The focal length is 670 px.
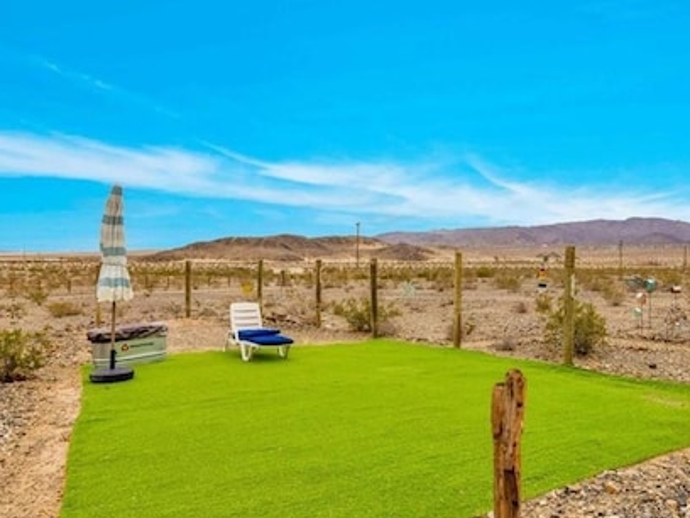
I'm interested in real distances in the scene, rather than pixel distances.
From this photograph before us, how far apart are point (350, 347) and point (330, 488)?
751cm

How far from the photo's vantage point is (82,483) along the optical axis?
5.16 meters

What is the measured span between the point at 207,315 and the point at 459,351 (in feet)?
32.0

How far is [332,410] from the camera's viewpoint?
7.16m

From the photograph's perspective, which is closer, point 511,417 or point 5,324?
point 511,417

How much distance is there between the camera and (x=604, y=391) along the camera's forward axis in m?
7.94

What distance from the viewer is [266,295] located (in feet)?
94.3

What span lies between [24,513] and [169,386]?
13.0 ft

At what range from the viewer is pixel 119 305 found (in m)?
22.8

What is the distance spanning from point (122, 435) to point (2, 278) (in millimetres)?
42986

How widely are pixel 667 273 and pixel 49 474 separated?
4365 cm

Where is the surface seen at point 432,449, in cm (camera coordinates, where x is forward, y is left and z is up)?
(560, -74, -161)

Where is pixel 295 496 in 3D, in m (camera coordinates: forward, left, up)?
(4.66, 0.34, -1.65)

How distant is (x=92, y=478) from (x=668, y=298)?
23557mm

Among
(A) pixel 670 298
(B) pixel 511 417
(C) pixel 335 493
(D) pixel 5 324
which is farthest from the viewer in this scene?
(A) pixel 670 298

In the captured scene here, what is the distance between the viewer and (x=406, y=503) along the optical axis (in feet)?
14.7

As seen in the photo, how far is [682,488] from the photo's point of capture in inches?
187

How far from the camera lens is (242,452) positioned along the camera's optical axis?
5.73 meters

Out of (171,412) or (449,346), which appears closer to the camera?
(171,412)

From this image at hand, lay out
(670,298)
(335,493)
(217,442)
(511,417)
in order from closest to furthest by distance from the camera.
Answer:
(511,417), (335,493), (217,442), (670,298)

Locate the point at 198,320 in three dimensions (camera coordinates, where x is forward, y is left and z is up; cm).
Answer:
(1745, 370, -159)

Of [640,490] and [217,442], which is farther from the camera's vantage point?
[217,442]

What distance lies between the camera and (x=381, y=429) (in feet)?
20.6
